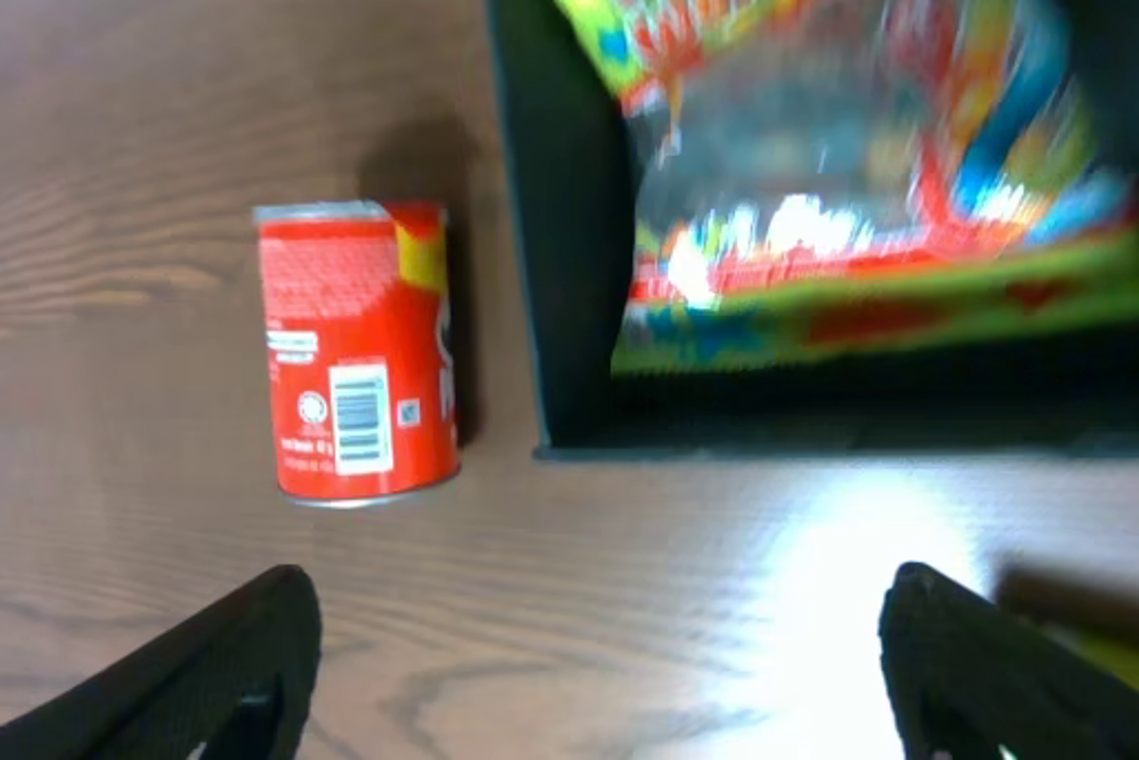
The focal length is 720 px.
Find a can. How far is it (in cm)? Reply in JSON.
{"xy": [354, 252], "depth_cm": 23.1}
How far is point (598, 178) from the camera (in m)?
0.210
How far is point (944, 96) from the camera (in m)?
0.172
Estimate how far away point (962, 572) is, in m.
0.217
